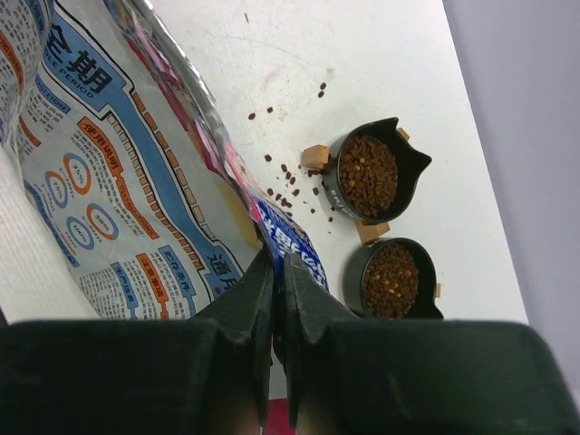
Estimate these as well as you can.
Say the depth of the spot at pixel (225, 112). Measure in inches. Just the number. 16.7
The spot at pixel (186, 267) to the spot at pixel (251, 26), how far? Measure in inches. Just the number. 14.6
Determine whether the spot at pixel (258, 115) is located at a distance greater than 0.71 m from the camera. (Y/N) N
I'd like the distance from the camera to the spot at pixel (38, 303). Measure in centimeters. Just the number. 34.4
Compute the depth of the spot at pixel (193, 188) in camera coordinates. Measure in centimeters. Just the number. 15.1
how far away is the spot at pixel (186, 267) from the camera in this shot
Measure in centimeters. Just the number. 18.0
